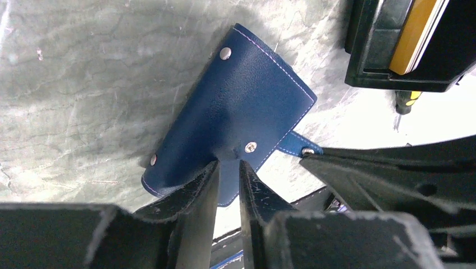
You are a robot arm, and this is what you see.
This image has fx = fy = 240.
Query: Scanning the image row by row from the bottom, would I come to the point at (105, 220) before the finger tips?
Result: yes
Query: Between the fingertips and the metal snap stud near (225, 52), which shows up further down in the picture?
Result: the fingertips
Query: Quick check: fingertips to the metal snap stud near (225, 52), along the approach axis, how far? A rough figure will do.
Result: roughly 3 cm
